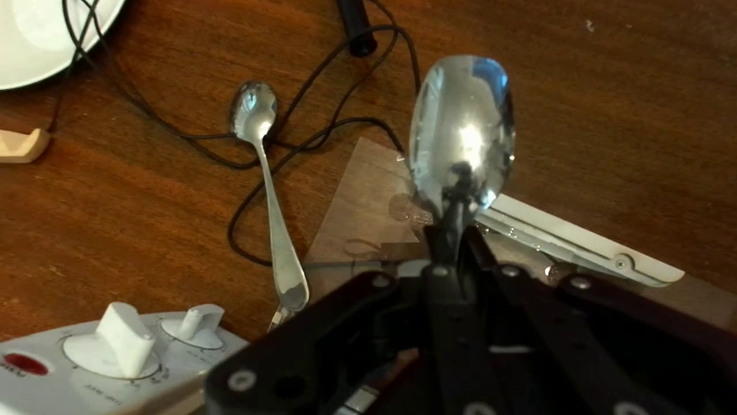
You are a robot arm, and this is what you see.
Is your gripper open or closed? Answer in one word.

Closed

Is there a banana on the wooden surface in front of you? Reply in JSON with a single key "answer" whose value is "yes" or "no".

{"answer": "no"}

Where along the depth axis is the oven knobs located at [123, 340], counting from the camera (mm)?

182 millimeters

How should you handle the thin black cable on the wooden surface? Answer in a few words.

Gently, without snagging or pulling it

